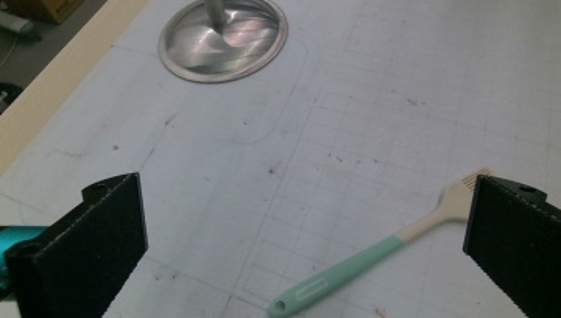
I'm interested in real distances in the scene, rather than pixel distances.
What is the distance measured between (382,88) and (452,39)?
0.322 ft

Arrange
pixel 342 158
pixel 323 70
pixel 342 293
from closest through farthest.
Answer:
pixel 342 293 → pixel 342 158 → pixel 323 70

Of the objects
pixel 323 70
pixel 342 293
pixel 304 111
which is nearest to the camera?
pixel 342 293

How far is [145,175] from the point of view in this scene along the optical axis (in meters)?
0.30

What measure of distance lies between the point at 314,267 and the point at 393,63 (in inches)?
8.57

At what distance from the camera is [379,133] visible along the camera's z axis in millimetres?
303

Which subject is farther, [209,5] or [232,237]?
[209,5]

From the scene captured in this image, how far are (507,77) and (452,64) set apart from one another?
0.160 feet

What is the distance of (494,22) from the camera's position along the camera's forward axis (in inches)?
14.15

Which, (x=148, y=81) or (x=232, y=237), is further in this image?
(x=148, y=81)

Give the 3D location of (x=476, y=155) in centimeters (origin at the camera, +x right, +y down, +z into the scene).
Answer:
(16.2, -0.3, 28.4)

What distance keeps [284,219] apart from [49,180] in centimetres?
22.4

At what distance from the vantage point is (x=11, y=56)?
4.327 ft

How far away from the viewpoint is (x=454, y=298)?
9.10 inches

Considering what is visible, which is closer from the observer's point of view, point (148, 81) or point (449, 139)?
point (449, 139)

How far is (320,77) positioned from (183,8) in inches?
7.84

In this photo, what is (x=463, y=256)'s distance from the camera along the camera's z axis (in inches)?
9.62

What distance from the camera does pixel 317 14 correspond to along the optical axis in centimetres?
38.9

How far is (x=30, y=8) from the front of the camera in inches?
54.95

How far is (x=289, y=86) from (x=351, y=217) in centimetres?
14.7

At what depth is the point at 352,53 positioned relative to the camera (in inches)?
13.95

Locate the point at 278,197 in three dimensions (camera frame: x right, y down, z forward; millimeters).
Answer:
(-2, 32, 280)

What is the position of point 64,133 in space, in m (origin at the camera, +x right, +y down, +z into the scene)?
(-0.218, -0.026, 0.334)
